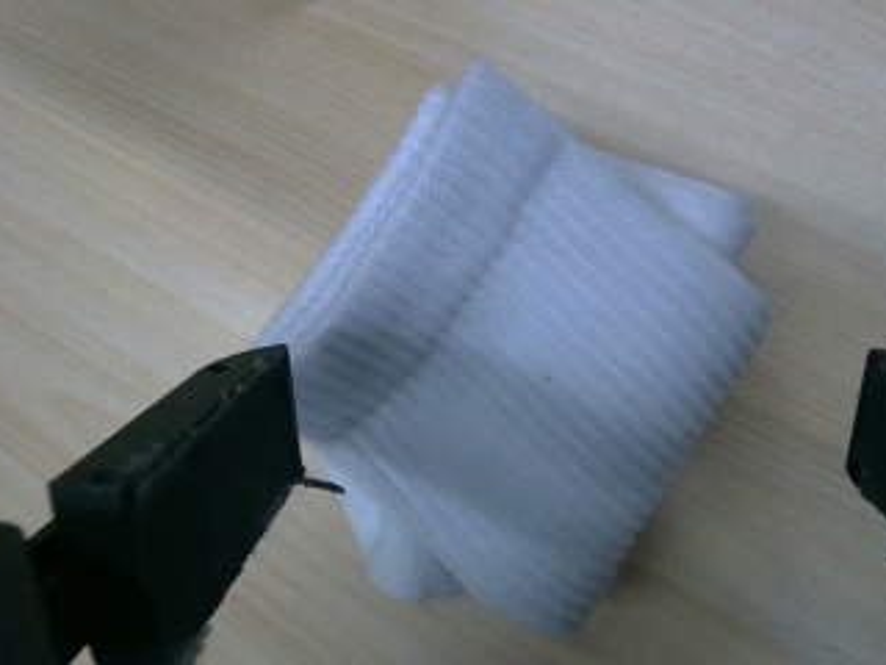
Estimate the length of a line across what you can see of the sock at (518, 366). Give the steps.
Actual size: about 7.5 cm
Endpoints: (331, 249), (676, 466)
Size in pixels = sqrt((676 - 331)^2 + (466 - 249)^2) = 408 px
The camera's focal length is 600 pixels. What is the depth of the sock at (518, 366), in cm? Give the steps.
Depth = focal length * actual size / size in pixels = 600 * 7.5 / 408 = 11.0 cm
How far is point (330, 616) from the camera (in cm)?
14.7
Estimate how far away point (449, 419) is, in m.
0.108
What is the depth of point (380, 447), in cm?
11.2
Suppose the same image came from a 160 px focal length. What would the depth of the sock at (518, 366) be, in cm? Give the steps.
Depth = focal length * actual size / size in pixels = 160 * 7.5 / 408 = 2.9 cm
